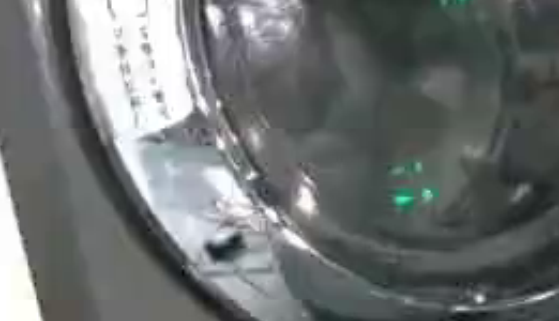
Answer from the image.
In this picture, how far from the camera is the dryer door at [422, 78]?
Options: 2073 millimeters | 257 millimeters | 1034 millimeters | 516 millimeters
516 millimeters
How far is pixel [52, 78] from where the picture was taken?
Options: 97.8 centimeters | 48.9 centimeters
48.9 centimeters
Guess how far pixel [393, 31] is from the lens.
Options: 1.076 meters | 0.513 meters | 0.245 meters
0.513 meters
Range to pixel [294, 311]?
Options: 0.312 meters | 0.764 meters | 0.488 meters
0.488 meters
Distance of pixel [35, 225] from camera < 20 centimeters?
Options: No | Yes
No
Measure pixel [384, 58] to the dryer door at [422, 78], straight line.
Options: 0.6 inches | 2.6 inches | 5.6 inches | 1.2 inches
1.2 inches
